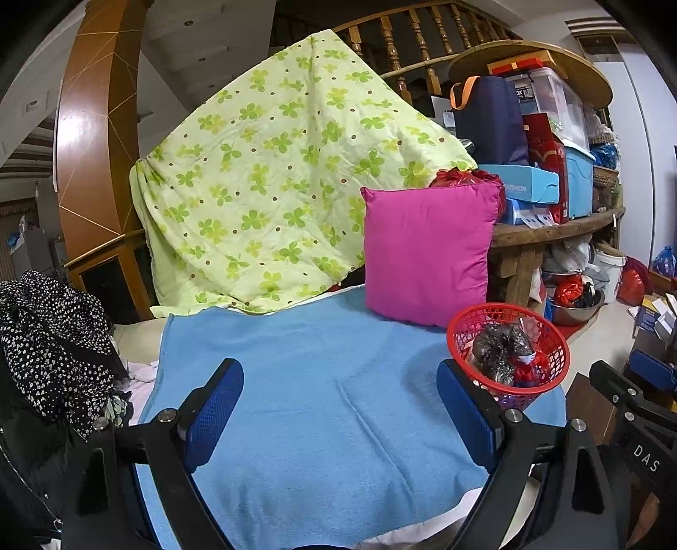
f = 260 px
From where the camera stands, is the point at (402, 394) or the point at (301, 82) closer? The point at (402, 394).
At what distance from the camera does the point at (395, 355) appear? 578 millimeters.
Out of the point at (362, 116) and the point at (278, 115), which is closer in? The point at (362, 116).
